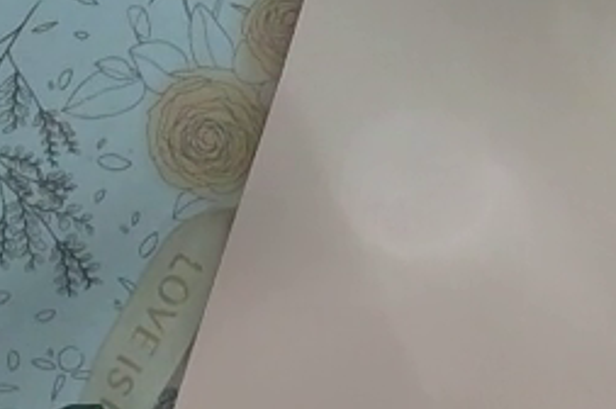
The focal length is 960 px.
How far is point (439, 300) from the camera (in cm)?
32.2
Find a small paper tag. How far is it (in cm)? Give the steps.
Pixel: (149, 342)
Opposite edges: (127, 305), (191, 340)
Apparent size = √((191 − 127)² + (340 − 305)²) = 73 px
Actual size ≈ 2.3 cm
Distance = focal length × actual size ÷ apparent size = 960 × 2.3 ÷ 73 = 30.2 cm
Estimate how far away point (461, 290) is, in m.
0.323
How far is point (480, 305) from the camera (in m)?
0.325
